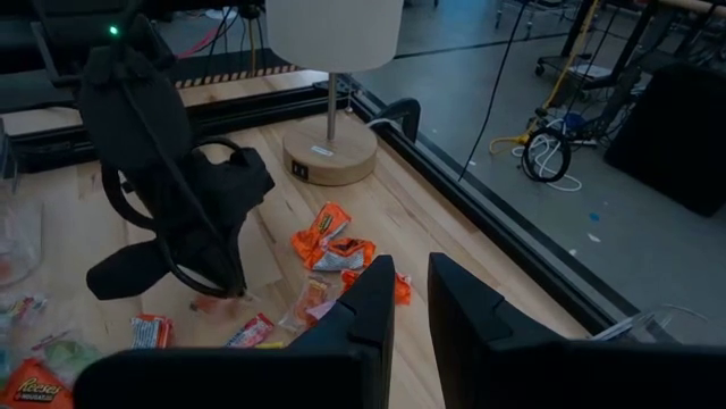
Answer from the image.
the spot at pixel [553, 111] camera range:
238.8 cm
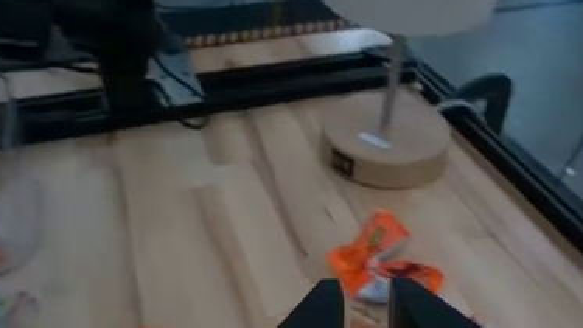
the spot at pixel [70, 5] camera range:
51.0 cm
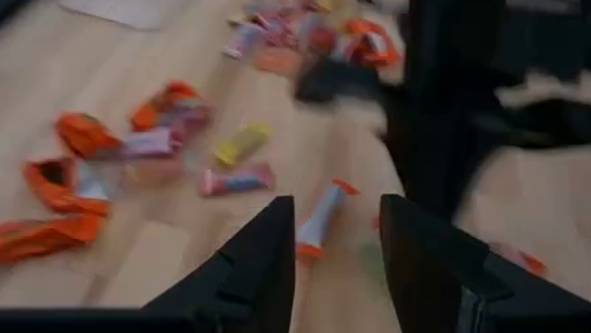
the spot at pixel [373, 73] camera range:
22.0 cm
